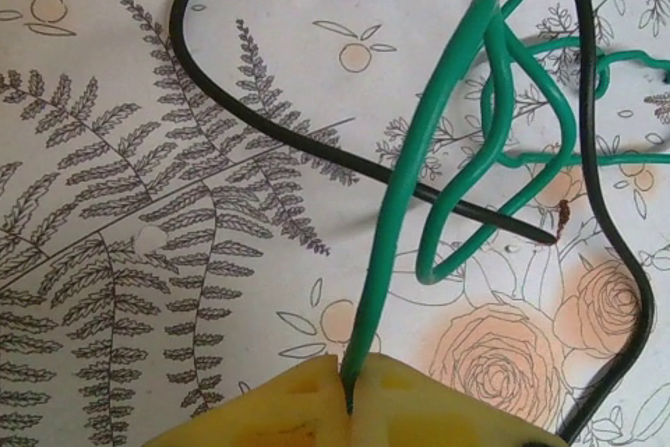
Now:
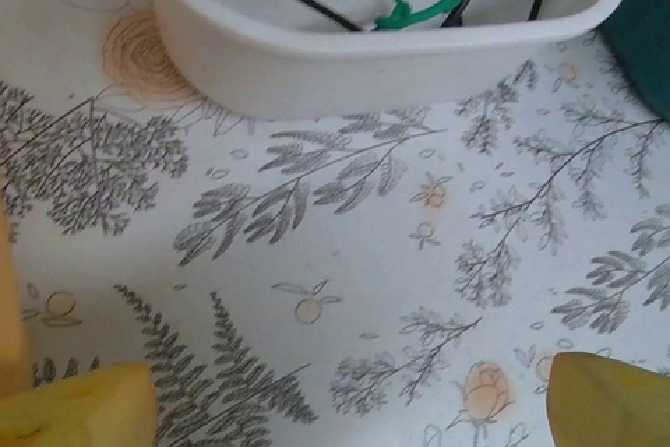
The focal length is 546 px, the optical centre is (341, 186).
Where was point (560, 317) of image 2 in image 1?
[653, 108]
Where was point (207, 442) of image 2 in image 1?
[226, 189]
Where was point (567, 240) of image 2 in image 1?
out of view
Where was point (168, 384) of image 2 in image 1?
[181, 119]
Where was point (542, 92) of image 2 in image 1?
out of view
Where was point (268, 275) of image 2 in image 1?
[309, 9]
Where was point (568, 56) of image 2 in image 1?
out of view
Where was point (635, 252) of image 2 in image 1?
out of view
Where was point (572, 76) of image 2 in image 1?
out of view
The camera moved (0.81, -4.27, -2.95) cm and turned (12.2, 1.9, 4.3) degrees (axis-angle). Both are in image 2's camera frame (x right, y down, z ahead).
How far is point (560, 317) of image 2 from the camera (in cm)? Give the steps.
In image 1: (653, 108)
Lens distortion: small
Without the rotation = (653, 108) rotated by (-12.2, -1.9, -4.3) degrees = (624, 203)
Parallax in y = 203 - 317 = -114 px
Pixels from centre = 203 - 186 = 17 px
Depth = (focal length × move down - pixels from centre × move ahead) / parallax = (546 × (-4.27) - 17 × (-2.95)) / (-114) = (-2331.42 - (-50.15)) / (-114) = -2281.27 / (-114) = 20.0 cm
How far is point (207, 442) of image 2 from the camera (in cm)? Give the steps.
In image 1: (226, 189)
Lens distortion: small
Without the rotation = (226, 189) rotated by (-12.2, -1.9, -4.3) degrees = (209, 317)
Parallax in y = 317 - 442 = -125 px
Pixels from centre = 317 - 186 = 131 px
Depth = (focal length × move down - pixels from centre × move ahead) / parallax = (546 × (-4.27) - 131 × (-2.95)) / (-125) = (-2331.42 - (-386.45)) / (-125) = -1944.97 / (-125) = 15.6 cm
